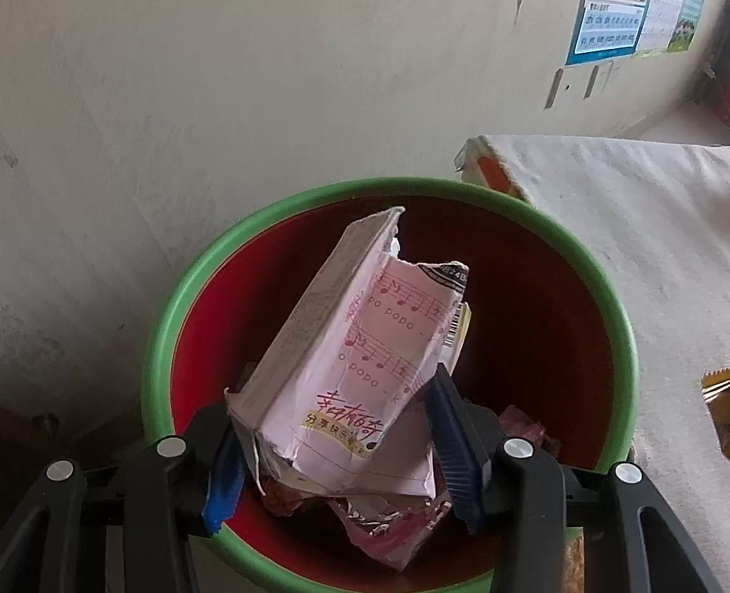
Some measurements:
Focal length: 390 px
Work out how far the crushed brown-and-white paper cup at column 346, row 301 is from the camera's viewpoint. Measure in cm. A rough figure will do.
I don't see a crushed brown-and-white paper cup.
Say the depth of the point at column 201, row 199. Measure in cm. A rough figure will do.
35cm
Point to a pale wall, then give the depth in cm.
column 153, row 39, 21cm
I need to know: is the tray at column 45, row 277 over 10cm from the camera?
No tray in view, so I can't say.
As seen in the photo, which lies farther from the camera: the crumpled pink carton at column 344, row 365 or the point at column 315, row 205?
the point at column 315, row 205
